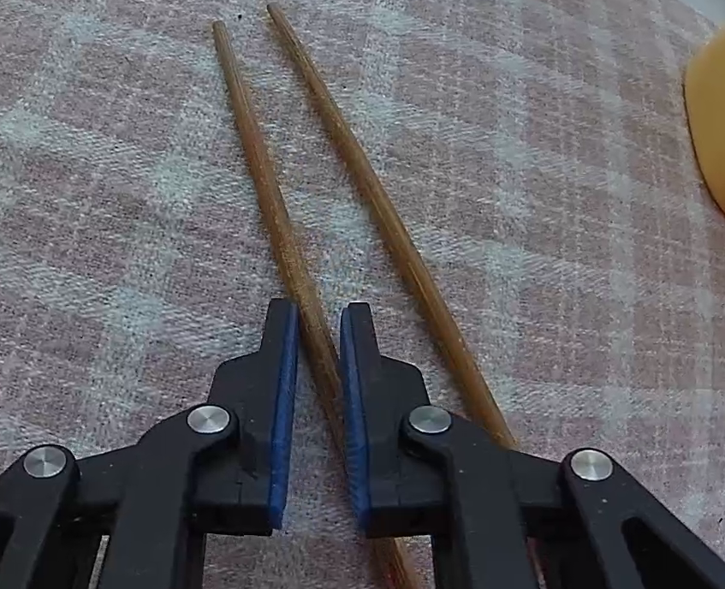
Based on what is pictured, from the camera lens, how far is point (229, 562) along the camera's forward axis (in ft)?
0.373

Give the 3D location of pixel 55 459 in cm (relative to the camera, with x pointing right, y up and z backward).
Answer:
(-4.5, -2.7, -6.8)

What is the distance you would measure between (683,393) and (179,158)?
0.608 feet

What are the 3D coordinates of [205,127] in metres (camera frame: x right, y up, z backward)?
(-0.043, 0.045, -0.135)

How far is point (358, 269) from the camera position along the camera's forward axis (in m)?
0.140

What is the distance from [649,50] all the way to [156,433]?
0.255 meters

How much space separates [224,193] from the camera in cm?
13.3

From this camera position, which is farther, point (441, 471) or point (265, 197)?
point (265, 197)

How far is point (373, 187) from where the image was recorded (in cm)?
14.4

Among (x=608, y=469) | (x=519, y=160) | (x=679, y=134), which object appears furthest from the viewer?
(x=679, y=134)

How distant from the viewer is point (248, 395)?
90mm

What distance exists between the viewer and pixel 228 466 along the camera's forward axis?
0.077m

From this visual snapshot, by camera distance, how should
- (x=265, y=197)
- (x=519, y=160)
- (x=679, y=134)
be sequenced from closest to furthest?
(x=265, y=197), (x=519, y=160), (x=679, y=134)

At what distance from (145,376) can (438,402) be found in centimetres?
7.4

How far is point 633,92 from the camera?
0.195m

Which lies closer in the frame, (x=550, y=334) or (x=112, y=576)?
(x=112, y=576)

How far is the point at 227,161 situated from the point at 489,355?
3.54 inches

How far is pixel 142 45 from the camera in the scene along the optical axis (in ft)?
0.441

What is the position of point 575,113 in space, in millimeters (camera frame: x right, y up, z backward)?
(82, 64, -179)

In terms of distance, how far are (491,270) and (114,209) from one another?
0.348 ft

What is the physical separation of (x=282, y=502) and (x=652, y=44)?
25.5cm

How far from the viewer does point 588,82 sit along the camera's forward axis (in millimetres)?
186

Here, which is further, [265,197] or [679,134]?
[679,134]
